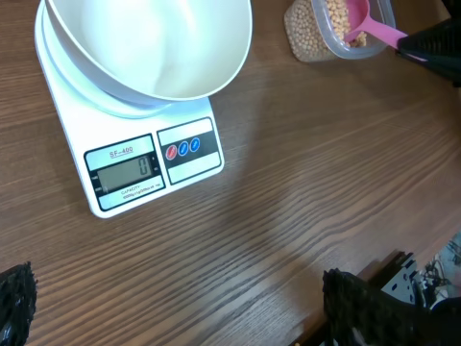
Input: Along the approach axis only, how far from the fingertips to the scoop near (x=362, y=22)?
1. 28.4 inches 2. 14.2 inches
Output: 2
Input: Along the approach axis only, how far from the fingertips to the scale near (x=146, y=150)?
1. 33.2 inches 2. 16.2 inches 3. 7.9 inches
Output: 3
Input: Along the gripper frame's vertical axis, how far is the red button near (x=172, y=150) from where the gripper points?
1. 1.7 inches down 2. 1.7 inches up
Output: 1
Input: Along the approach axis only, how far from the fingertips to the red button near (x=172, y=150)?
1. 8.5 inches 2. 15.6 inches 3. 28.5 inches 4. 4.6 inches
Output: 1
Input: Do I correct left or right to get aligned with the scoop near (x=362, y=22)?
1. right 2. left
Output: 1
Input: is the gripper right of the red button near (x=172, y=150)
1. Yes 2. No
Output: 1
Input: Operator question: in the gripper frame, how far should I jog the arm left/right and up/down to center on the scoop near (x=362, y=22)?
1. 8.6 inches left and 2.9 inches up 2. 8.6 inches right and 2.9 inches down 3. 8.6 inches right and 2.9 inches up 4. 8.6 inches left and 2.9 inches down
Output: 3
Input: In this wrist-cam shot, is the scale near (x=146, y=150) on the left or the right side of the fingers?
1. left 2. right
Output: 1
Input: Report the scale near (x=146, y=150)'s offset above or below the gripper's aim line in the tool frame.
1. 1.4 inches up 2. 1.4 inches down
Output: 2
